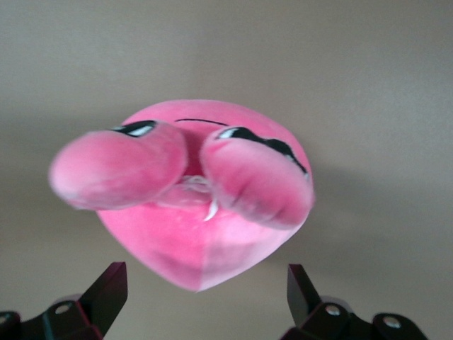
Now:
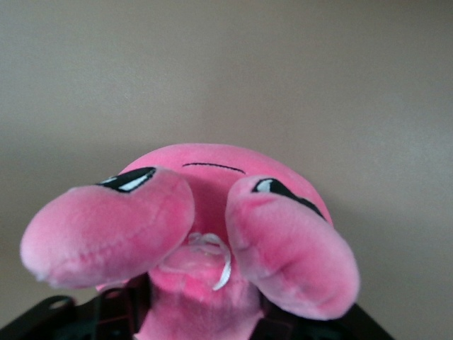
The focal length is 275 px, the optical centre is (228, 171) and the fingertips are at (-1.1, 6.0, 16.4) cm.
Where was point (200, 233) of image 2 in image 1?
[190, 175]
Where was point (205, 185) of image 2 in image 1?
[195, 139]
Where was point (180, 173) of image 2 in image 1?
[175, 126]
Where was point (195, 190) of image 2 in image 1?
[187, 141]
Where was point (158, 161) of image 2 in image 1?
[154, 117]
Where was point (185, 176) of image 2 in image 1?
[180, 129]
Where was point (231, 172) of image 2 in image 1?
[217, 126]
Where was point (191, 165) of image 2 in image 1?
[182, 121]
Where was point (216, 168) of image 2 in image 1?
[204, 123]
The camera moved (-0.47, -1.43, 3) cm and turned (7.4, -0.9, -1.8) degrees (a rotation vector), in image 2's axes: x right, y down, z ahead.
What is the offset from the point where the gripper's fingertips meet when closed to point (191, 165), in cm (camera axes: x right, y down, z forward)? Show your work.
Match in image 1: (182, 121)
Lens distortion: small
With the camera's turn undone = (182, 121) rotated by (-7.4, 0.9, 1.8) degrees = (188, 156)
Shift in y = 156 − 165 = -9 px, too small to triangulate
Depth ≈ 17.9 cm
Right of the camera = (x − centre x) × depth ÷ focal length = (191 − 228) × 17.9 ÷ 275 = -2.4 cm
Down from the camera = (y − centre y) × depth ÷ focal length = (165 − 171) × 17.9 ÷ 275 = -0.4 cm
Offset = (right, down, depth) − fingertips = (-2.4, -0.4, 17.9) − (-1.1, 6.0, 16.4) = (-1.3, -6.4, 1.5) cm
Between the fingers? no
